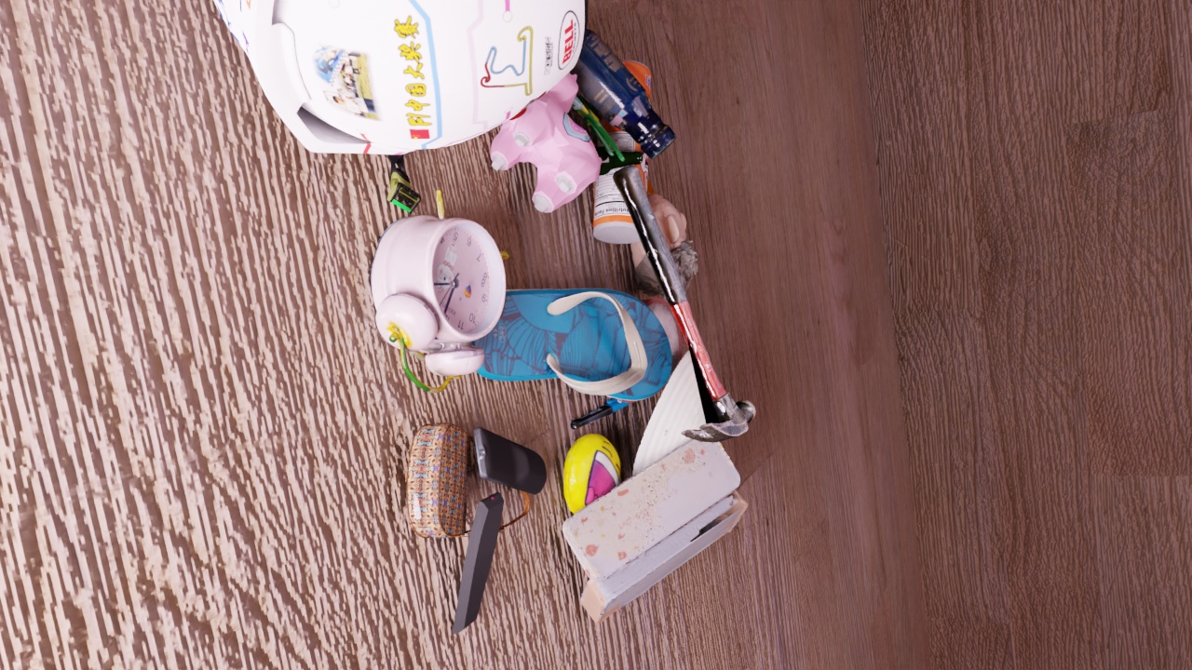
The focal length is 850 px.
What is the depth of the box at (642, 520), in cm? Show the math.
Opposite edges: (584, 569), (737, 470)
Real size across the view ≈ 20.1 cm
Size in the image = sqrt((737 - 584)^2 + (569 - 470)^2) = 182 px
Depth = focal length * real size / size in the image = 850 * 20.1 / 182 = 93.9 cm
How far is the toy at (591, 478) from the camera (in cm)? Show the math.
Opposite edges: (583, 435), (582, 509)
Real size across the view ≈ 8.0 cm
Size in the image = sqrt((583 - 582)^2 + (509 - 435)^2) = 74 px
Depth = focal length * real size / size in the image = 850 * 8.0 / 74 = 91.9 cm
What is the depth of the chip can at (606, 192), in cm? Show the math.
Opposite edges: (630, 60), (615, 243)
Real size across the view ≈ 22.1 cm
Size in the image = sqrt((630 - 615)^2 + (243 - 60)^2) = 184 px
Depth = focal length * real size / size in the image = 850 * 22.1 / 184 = 102.1 cm
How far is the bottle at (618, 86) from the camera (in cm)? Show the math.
Opposite edges: (581, 51), (667, 148)
Real size across the view ≈ 14.7 cm
Size in the image = sqrt((667 - 581)^2 + (148 - 51)^2) = 130 px
Depth = focal length * real size / size in the image = 850 * 14.7 / 130 = 96.1 cm
